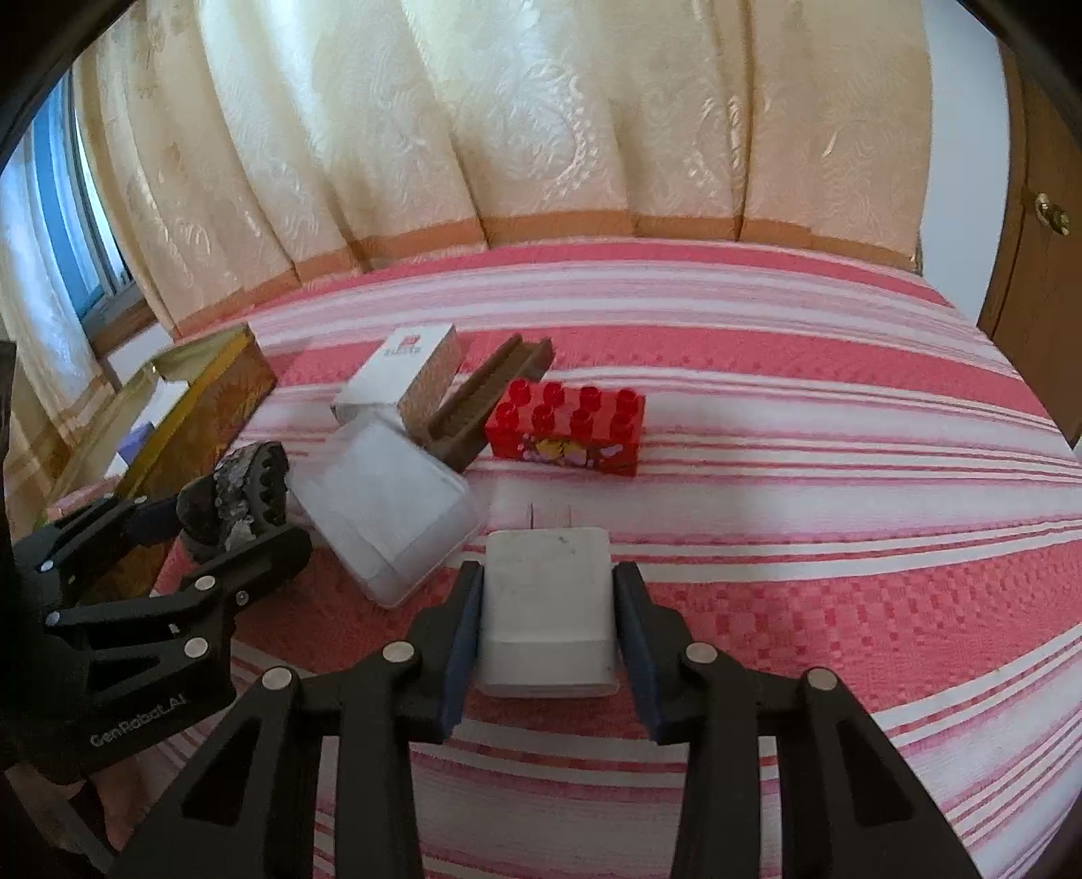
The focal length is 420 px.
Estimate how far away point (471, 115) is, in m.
0.284
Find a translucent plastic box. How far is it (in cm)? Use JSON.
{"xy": [385, 500], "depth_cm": 14.5}
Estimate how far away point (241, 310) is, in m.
0.442
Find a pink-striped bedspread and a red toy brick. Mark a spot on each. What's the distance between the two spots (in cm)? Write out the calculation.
Pink-striped bedspread: at (811, 433), depth ≈ 17.0 cm
Red toy brick: at (568, 433), depth ≈ 16.4 cm
Difference in the image plane ≈ 11.9 cm
Depth difference = 17.0 − 16.4 = 0.6 cm
Straight-line distance = √(difference in the image plane² + depth difference²) = √(11.9² + 0.6²) = 11.9 cm
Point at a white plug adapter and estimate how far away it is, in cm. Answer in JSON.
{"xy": [548, 601], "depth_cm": 10.5}
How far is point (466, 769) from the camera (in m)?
0.098
